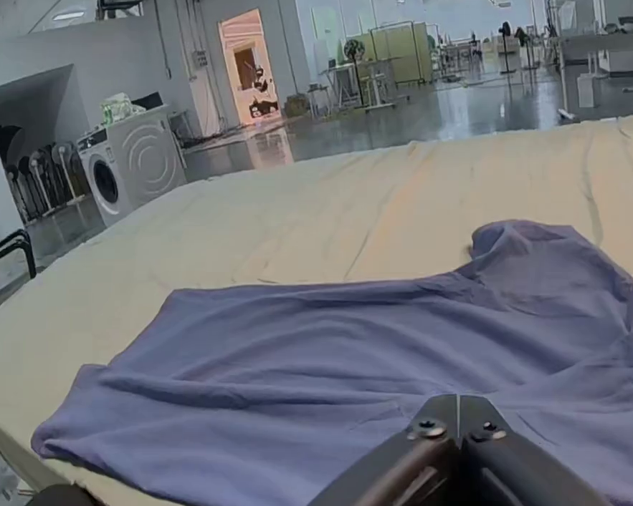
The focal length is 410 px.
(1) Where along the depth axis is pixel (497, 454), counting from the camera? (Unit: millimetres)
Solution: 75 mm
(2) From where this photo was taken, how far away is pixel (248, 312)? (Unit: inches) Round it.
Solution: 22 in
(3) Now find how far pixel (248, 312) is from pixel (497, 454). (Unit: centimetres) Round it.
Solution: 49 cm
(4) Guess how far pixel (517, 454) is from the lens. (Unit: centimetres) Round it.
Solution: 7 cm
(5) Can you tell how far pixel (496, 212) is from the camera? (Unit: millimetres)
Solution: 596 mm
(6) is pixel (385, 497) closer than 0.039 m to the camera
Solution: No
